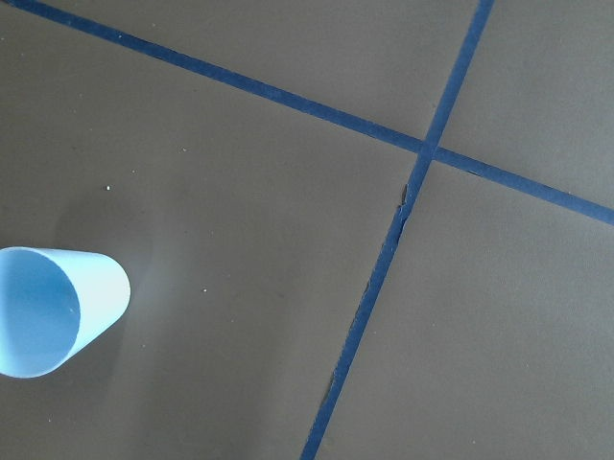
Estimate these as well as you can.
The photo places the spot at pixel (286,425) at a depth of 13 in.
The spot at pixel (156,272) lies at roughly 13 in from the camera.
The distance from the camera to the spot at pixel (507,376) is 13 in.
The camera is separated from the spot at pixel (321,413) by 13 in.
